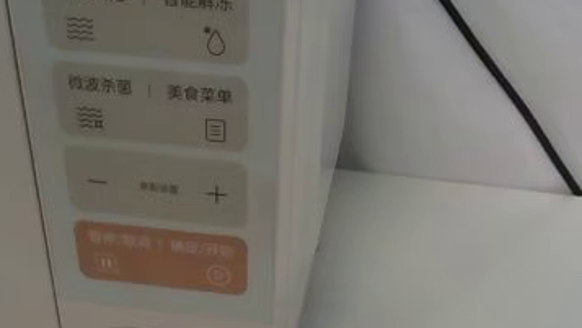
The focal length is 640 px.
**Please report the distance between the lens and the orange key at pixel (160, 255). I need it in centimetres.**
21.5 cm

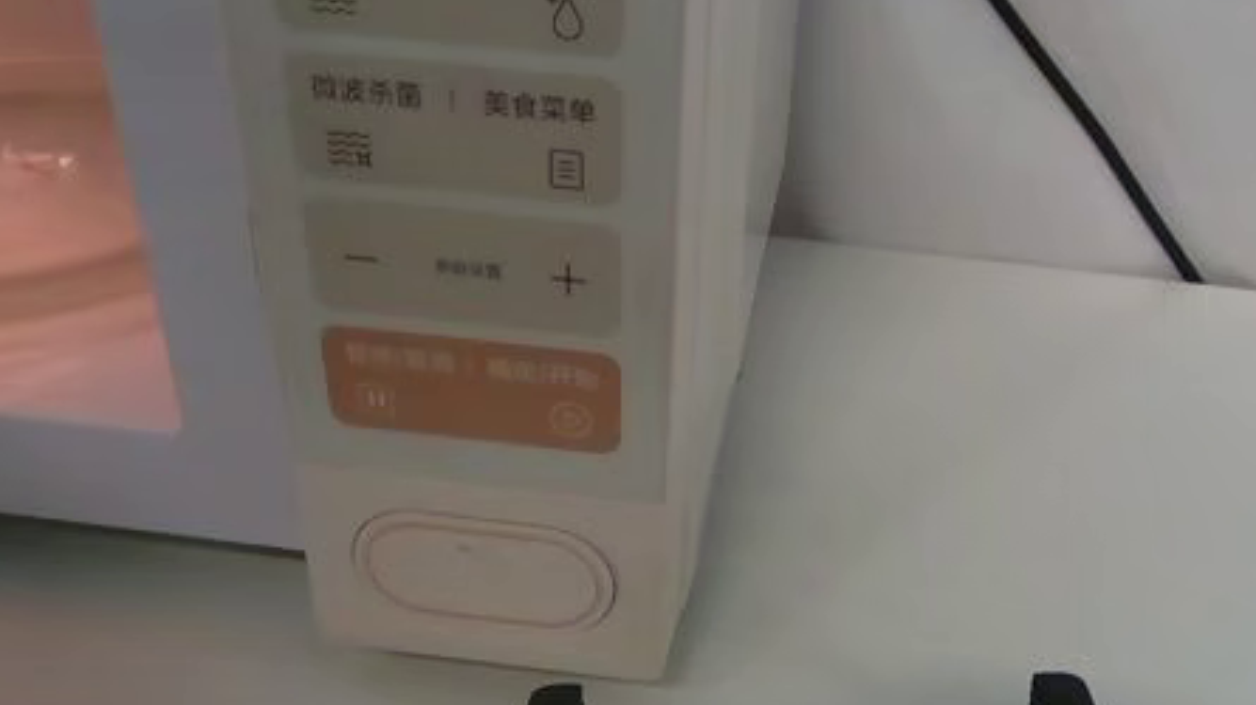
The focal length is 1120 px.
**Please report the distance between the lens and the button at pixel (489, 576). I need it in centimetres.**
24.0 cm

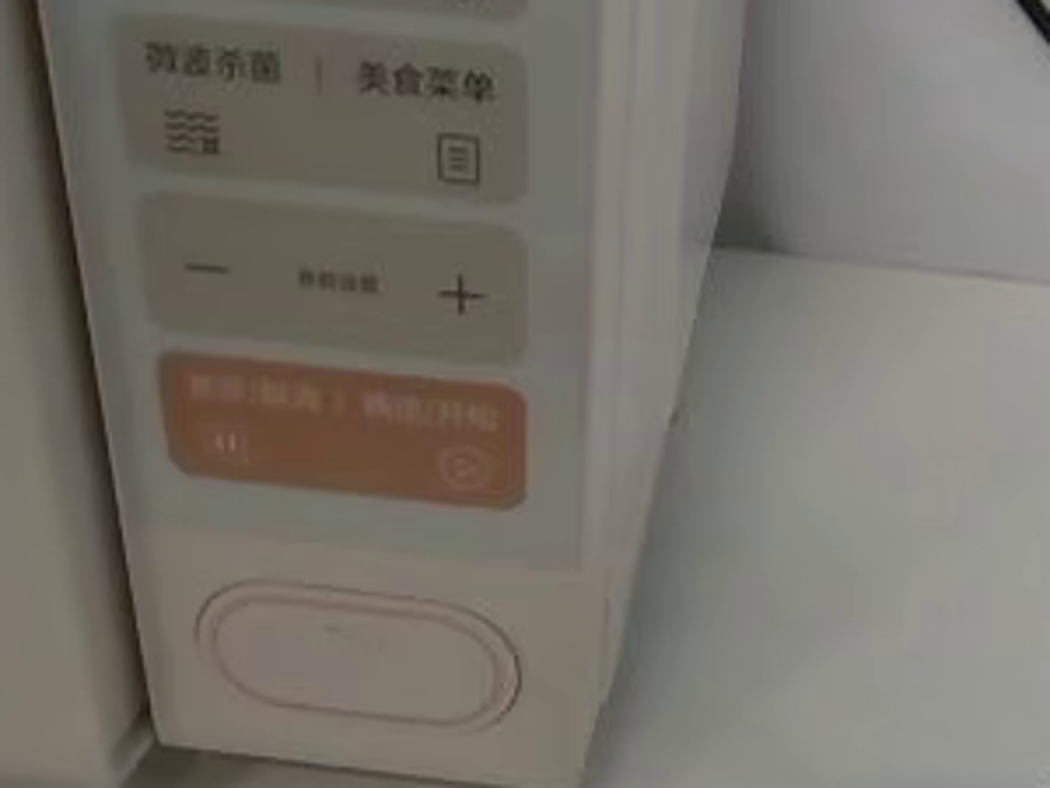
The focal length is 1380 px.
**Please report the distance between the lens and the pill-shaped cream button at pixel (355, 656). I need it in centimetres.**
24.1 cm

